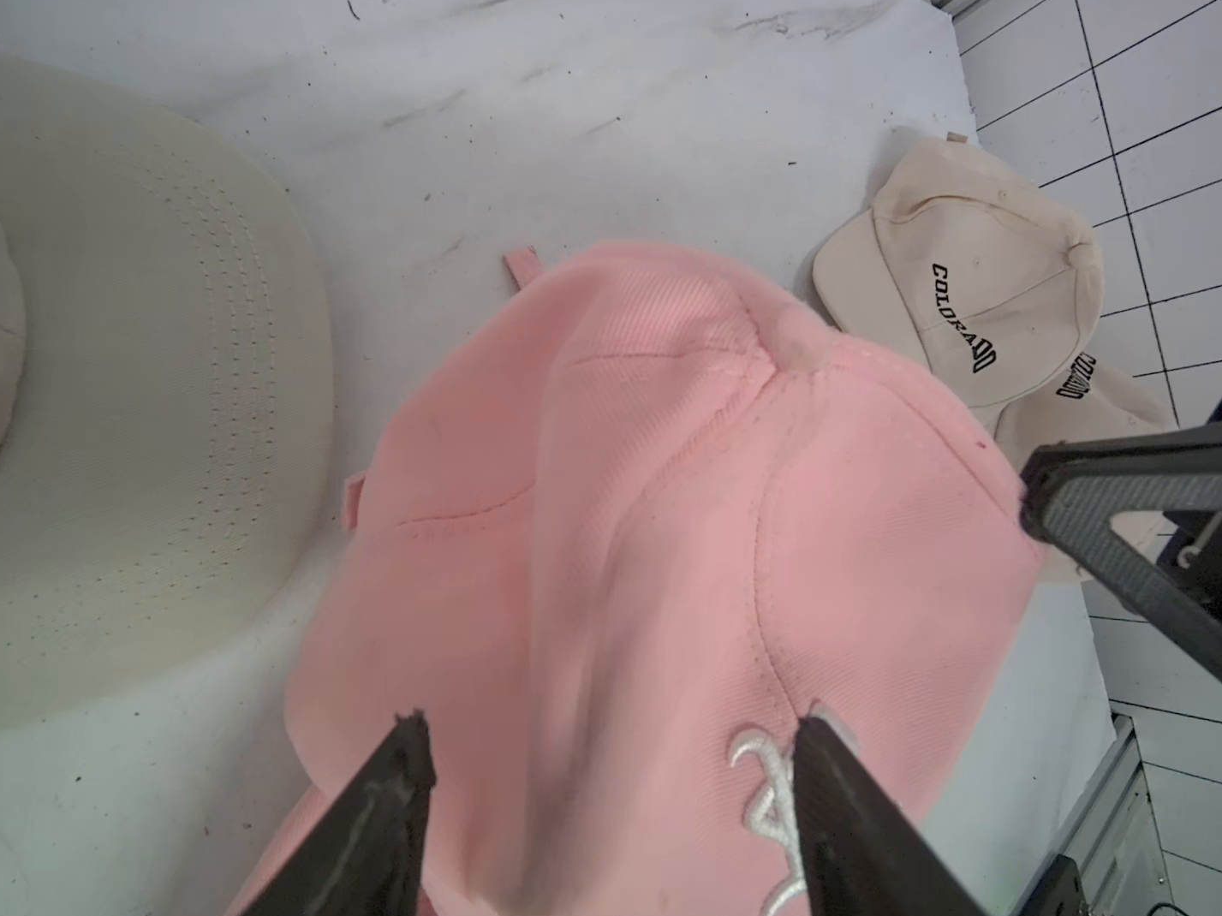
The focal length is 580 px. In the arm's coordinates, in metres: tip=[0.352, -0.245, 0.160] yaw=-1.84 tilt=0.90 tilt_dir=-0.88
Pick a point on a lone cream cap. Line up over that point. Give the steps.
Lone cream cap: at (69, 346)
Going straight down, the gripper lands at: (376, 643)
Offset right in the image ≈ -0.093 m
Offset up in the image ≈ 0.080 m
Image right, in the arm's axes = (cos(yaw), sin(yaw)) = (cos(-1.84), sin(-1.84)) = (-0.266, -0.964)
Image up, in the arm's axes = (-sin(yaw), cos(yaw)) = (0.964, -0.266)
Move = offset right * image right + offset up * image up = -0.093 * (-0.266, -0.964) + 0.080 * (0.964, -0.266) = (0.102, 0.068) m
Goal = tip + move = (0.352, -0.245) + (0.102, 0.068) = (0.454, -0.177) m
Length of the move = sqrt(0.102^2 + 0.068^2) = 0.123 m
Lined up before the move (within 0.02 m)? 0.123 >= 0.02, so no
